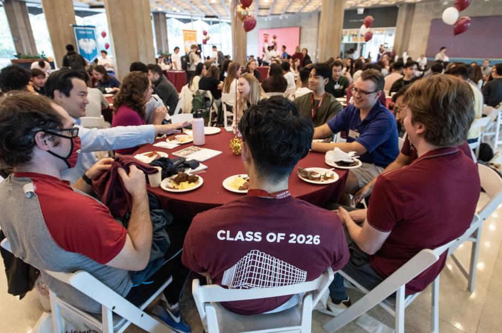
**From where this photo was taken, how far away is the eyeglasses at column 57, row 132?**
1.21 metres

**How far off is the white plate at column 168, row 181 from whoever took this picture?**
1.69 metres

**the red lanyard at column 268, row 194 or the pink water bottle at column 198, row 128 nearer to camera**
The red lanyard

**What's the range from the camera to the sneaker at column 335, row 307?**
1.82 metres

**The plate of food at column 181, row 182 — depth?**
1.66 metres

